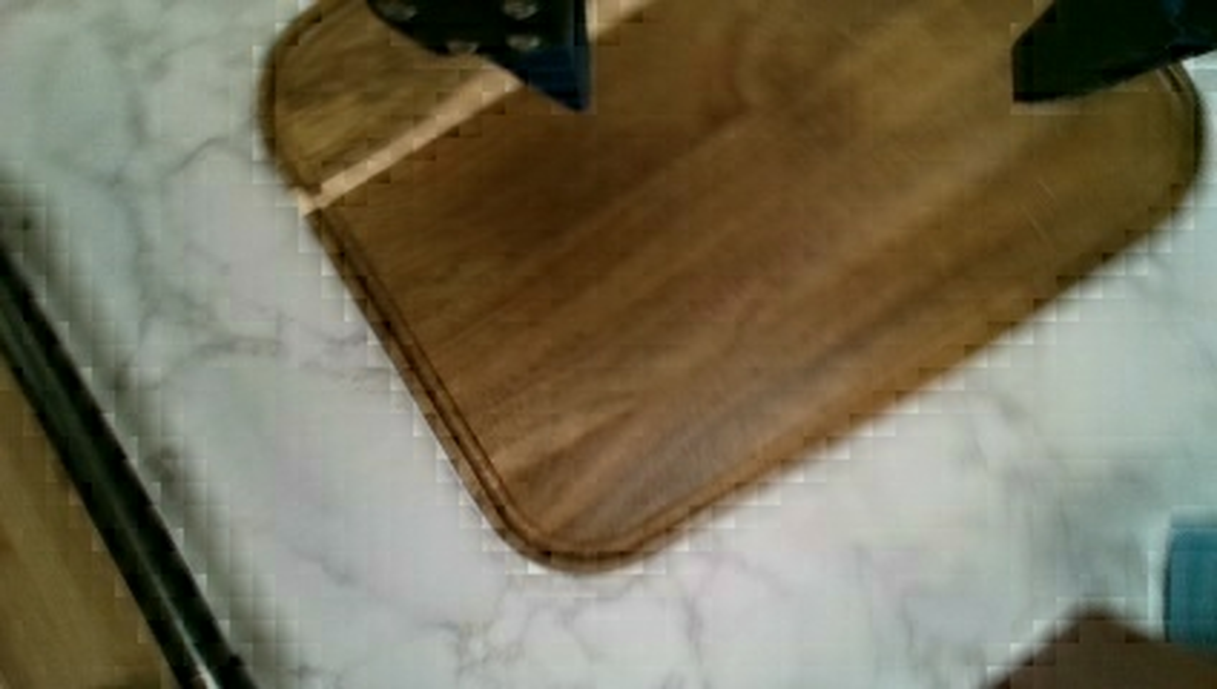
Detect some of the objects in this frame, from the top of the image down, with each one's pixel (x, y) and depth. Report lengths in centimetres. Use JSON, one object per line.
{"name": "wooden cutting board", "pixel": [767, 225], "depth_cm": 42.2}
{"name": "brown object", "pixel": [67, 615], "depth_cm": 35.9}

